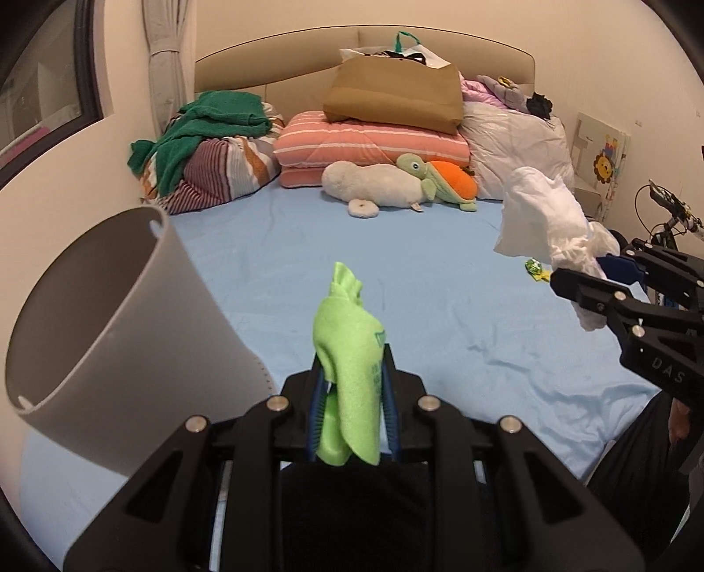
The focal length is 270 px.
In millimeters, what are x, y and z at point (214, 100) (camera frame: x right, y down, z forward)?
(-534, -711, 755)

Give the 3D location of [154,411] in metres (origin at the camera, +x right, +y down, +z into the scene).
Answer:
(-0.125, 0.079, 0.122)

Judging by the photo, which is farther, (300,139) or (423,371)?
(300,139)

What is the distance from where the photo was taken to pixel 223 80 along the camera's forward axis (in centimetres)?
91.7

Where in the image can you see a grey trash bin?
(110, 348)

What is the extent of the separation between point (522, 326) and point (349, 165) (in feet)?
1.922

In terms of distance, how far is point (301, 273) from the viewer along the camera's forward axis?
532 mm

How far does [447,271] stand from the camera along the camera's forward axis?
0.522 meters

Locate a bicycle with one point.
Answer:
(669, 220)

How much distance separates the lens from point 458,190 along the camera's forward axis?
0.672 metres

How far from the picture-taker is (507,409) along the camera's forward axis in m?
0.313

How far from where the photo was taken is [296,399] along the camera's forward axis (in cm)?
8.3

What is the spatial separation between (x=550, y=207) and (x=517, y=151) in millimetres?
739

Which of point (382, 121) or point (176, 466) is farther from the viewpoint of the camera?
point (382, 121)

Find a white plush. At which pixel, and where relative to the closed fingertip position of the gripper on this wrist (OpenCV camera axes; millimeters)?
(374, 187), offset (53, -285, 530)

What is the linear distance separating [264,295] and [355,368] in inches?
17.23

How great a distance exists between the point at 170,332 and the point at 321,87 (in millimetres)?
1228

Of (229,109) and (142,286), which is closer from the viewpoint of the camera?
(142,286)

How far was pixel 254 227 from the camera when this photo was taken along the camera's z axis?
2.208 ft

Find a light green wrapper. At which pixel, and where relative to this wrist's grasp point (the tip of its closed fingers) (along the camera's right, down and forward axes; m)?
(350, 352), offset (-0.001, -0.011, -0.036)

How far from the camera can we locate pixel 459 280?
0.503 meters
